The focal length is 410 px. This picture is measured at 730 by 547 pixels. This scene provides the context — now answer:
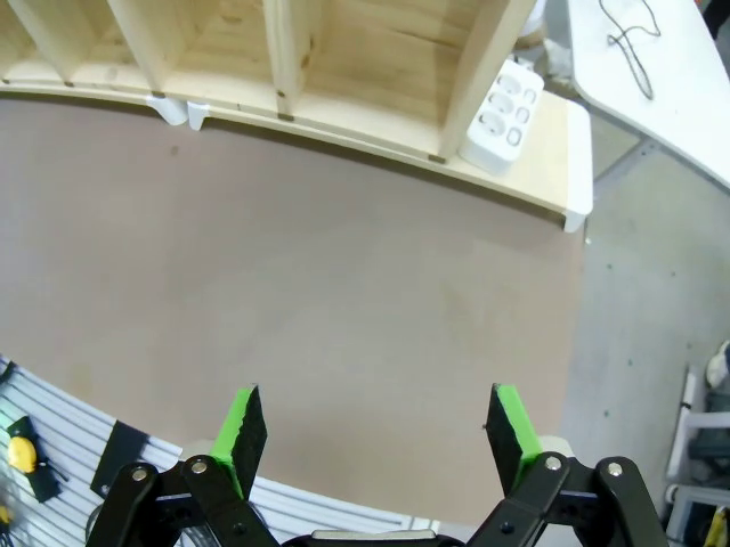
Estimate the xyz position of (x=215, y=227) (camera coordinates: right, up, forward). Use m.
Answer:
(-0.189, 0.068, 0.495)

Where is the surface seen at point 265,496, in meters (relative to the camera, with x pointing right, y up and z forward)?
(-0.150, -0.321, 0.550)

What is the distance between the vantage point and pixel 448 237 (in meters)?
0.520

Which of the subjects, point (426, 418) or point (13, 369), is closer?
point (426, 418)

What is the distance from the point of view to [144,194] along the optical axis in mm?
496

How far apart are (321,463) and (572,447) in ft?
4.288

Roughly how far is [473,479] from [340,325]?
0.247 meters

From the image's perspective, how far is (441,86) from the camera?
0.494 meters

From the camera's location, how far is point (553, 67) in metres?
1.452

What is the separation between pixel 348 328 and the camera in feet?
1.575

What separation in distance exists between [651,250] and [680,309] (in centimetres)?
31.9

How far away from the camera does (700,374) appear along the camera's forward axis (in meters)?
1.481

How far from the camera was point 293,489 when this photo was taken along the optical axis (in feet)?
1.820

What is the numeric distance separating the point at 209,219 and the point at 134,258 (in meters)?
0.112

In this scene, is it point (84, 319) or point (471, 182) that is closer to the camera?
point (84, 319)

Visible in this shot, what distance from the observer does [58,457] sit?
1.703ft

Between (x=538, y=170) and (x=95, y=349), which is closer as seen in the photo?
(x=95, y=349)

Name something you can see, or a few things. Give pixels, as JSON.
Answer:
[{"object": "cable", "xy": [624, 34]}]
